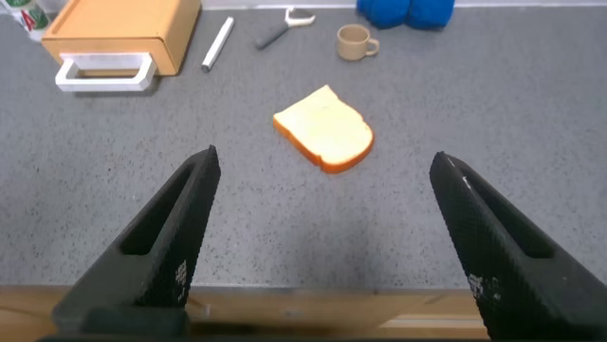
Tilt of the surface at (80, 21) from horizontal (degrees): 2
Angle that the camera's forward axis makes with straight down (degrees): 32
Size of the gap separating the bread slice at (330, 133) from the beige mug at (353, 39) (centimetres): 10
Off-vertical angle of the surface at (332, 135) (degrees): 89
